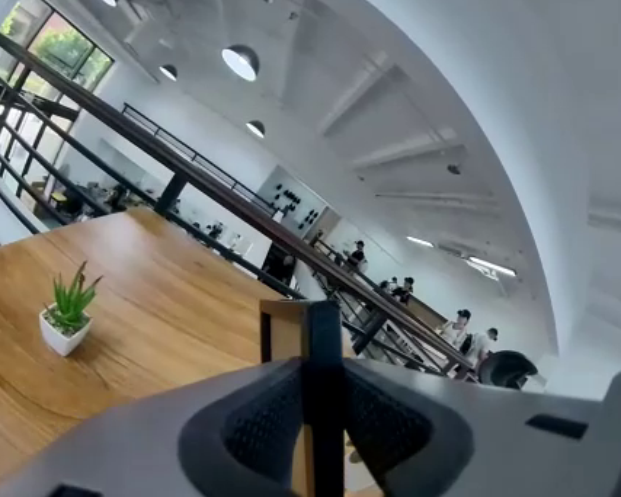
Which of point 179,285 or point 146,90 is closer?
point 179,285

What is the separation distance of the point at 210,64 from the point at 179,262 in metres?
5.845

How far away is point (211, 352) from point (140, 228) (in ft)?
1.448

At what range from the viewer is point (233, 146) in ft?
17.446

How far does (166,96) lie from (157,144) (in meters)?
5.960

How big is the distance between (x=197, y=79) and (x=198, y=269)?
6.064 m

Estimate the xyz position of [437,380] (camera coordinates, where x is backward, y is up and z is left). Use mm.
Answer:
(-71, -52, -50)

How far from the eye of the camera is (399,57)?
3.103 feet

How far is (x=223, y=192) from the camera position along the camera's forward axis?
33.75 inches

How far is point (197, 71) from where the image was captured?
411.9cm

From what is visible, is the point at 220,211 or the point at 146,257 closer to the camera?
the point at 146,257

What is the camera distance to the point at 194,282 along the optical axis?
538 mm

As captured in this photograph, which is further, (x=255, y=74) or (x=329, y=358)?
(x=255, y=74)

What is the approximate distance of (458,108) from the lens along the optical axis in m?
0.991

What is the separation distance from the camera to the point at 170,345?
32.1 cm

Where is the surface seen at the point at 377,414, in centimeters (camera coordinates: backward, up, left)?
(-7.4, -6.8, -2.7)

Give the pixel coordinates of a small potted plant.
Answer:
(66, 314)

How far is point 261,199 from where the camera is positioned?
5870 millimetres
